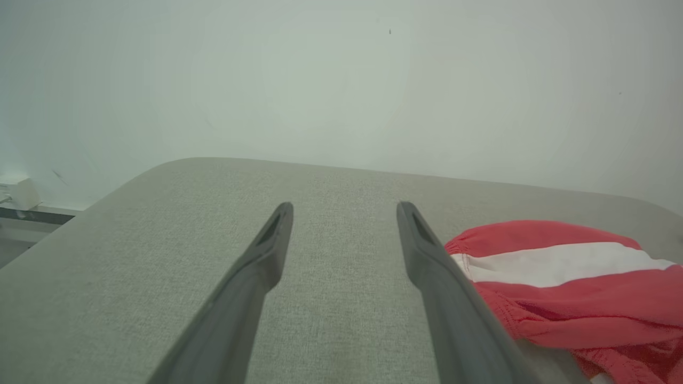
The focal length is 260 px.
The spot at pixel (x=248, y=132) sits 0.637 m from the camera.
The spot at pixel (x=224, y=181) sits 0.397 m from the camera.
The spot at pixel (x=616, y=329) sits 0.175 m from the camera.
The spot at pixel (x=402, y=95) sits 0.595 m from the camera.
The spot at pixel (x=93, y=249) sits 0.260 m from the camera.
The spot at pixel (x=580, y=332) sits 0.178 m from the camera.
